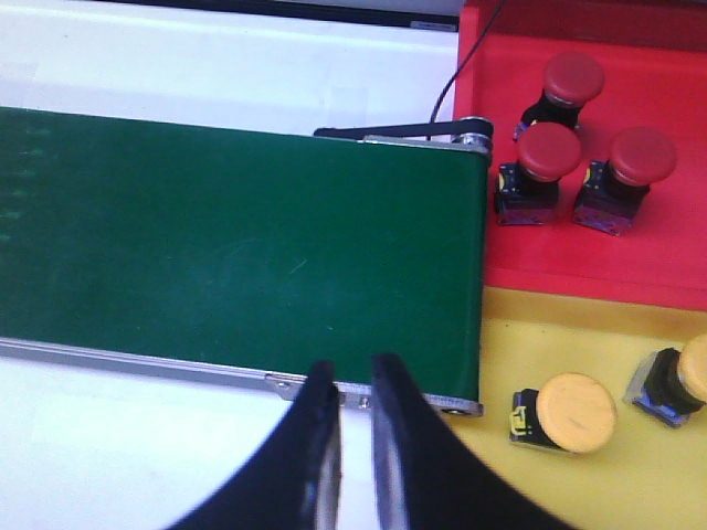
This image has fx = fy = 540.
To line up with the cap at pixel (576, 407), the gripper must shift right.
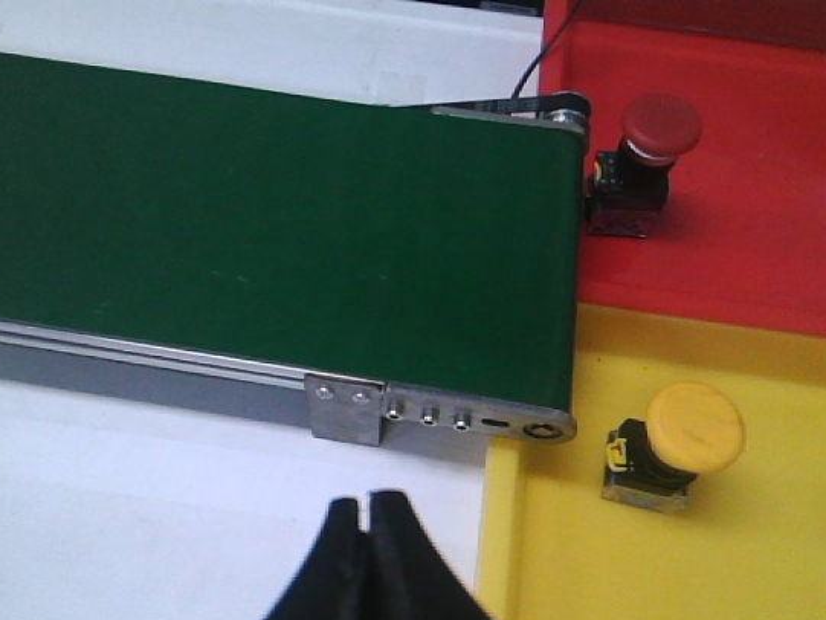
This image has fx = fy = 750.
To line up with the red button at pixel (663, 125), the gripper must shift right.
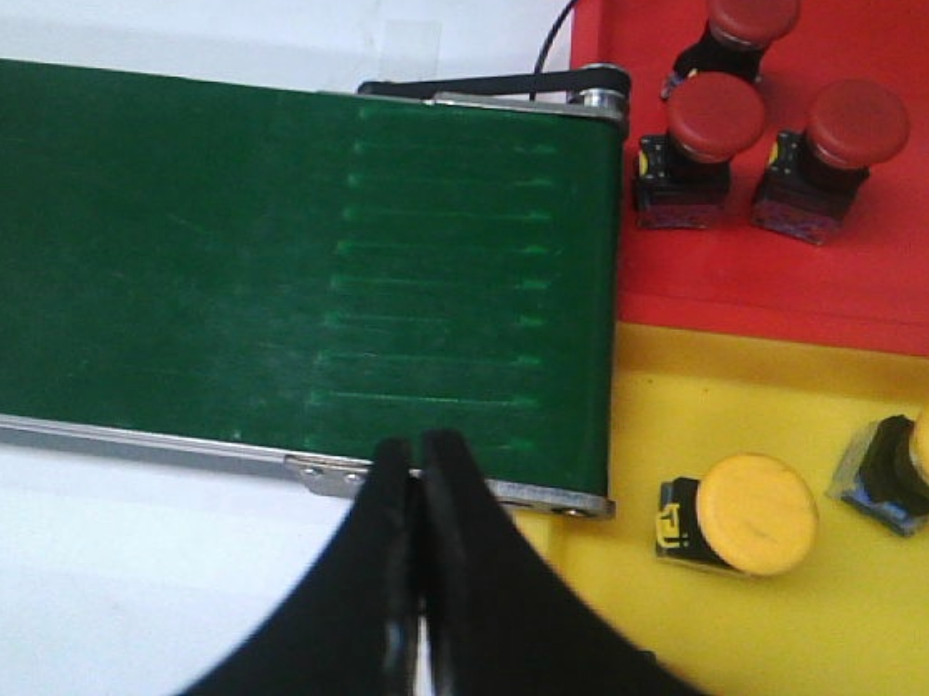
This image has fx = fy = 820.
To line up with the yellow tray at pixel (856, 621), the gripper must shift right.
